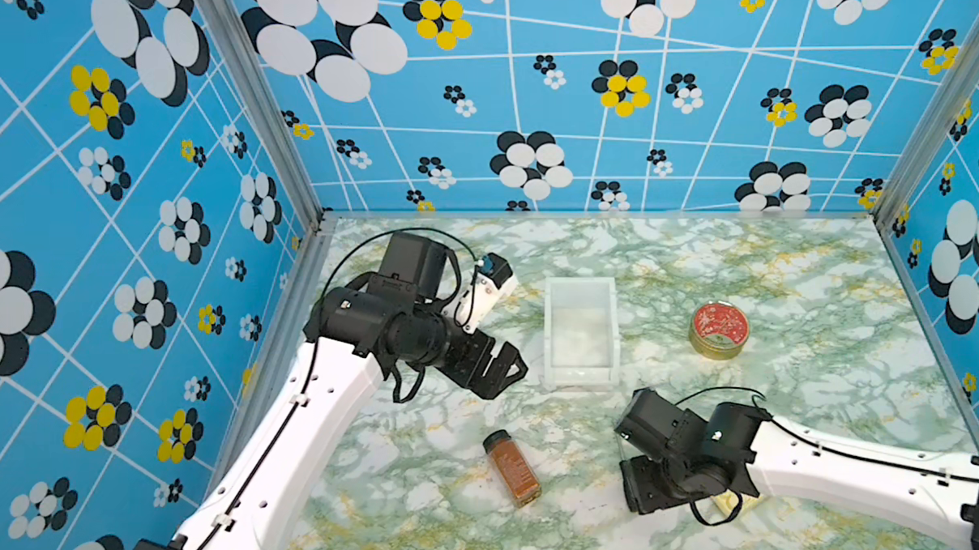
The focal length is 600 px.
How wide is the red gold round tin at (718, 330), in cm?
9.9
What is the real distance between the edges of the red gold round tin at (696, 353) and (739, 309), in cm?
10.9
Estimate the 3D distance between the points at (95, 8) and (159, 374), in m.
0.463
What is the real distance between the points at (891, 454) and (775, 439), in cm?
9.7
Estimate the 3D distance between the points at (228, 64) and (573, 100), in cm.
57.2
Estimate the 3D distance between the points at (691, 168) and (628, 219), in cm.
16.1
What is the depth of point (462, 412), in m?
0.955
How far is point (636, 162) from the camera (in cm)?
117.4
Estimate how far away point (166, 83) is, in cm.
84.0
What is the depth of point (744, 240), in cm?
119.0
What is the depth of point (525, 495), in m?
0.842
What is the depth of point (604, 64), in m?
1.013
